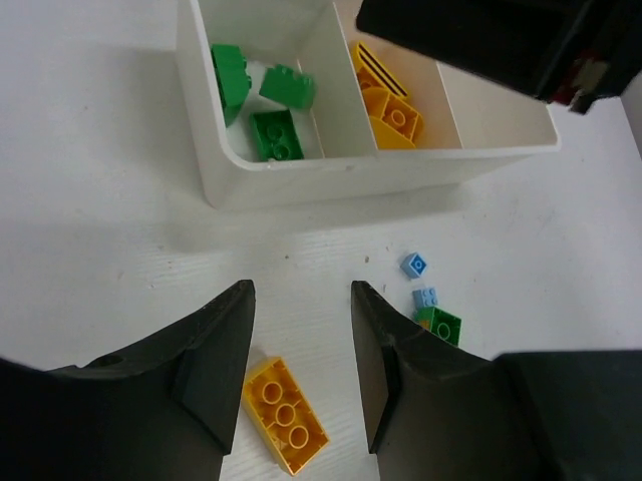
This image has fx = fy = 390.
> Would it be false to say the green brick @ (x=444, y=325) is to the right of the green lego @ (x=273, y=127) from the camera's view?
no
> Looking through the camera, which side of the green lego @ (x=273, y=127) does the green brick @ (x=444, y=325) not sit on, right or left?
left
